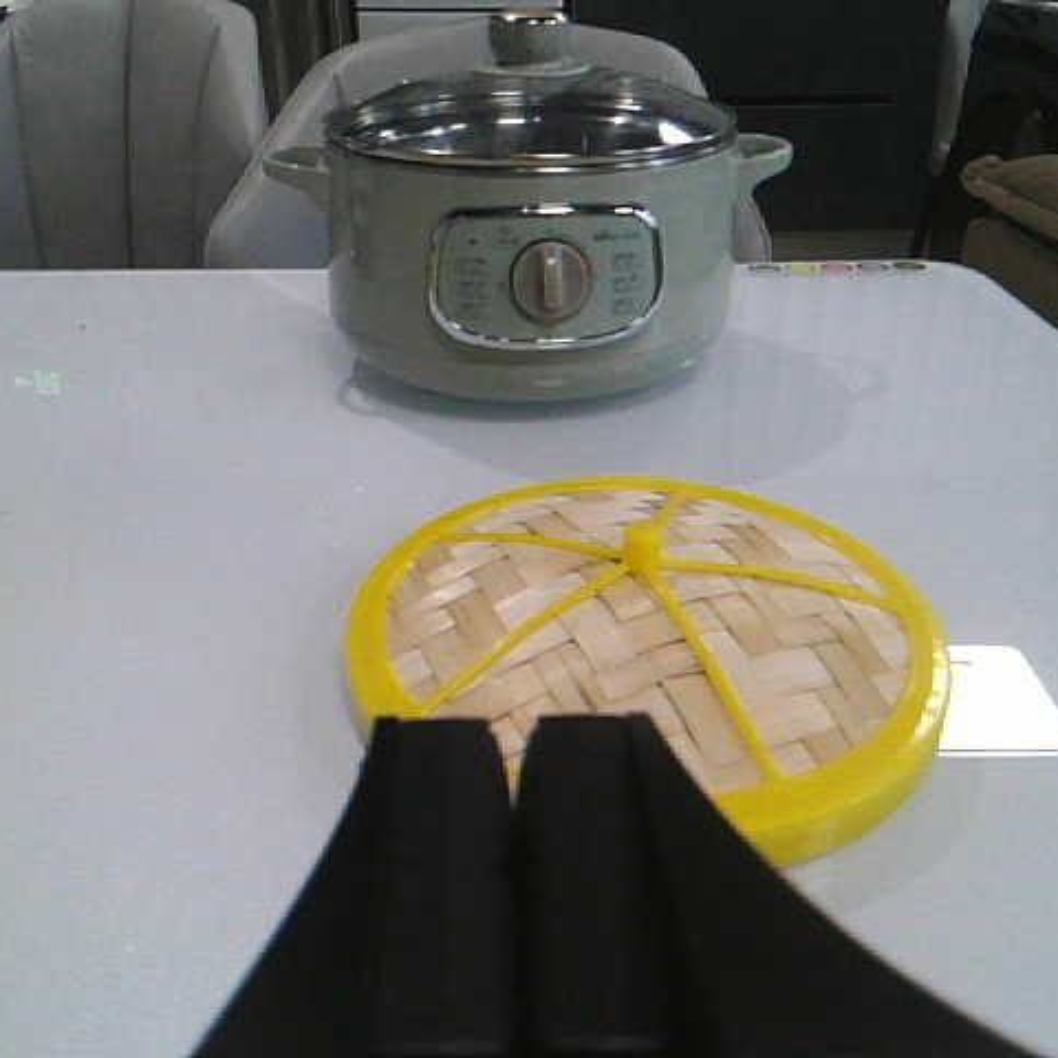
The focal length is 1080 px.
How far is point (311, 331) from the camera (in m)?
0.735
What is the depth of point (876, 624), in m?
0.391
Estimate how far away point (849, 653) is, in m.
0.373
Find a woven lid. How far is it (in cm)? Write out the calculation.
Position in the image: (702, 607)
Edges: (390, 553), (938, 736)
Span in the image = √((938 - 390)² + (736 - 553)²) = 578 px
Real span ≈ 21.5 cm
Depth = focal length · real span / span in the image = 1080 · 21.5 / 578 = 40.2 cm
